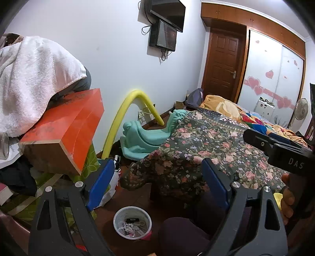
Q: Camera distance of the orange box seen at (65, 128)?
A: Around 17.1 cm
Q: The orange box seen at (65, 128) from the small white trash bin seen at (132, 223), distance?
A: Around 67.9 cm
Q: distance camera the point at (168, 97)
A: Around 173.6 cm
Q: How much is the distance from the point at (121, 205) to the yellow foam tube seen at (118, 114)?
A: Around 70.1 cm
